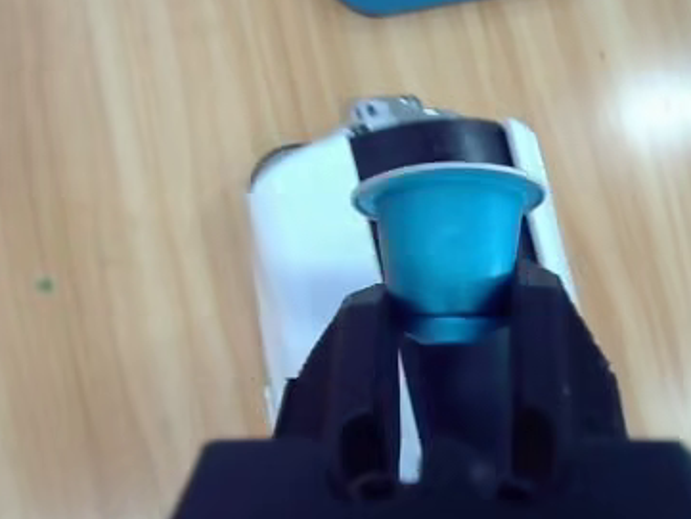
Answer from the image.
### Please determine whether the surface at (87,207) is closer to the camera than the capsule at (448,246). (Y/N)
N

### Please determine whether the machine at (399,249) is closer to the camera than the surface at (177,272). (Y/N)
Y

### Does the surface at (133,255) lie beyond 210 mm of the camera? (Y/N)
Y

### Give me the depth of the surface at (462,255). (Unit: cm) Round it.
9 cm

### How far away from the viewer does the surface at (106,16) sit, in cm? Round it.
39 cm

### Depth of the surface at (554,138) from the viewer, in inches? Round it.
17 in

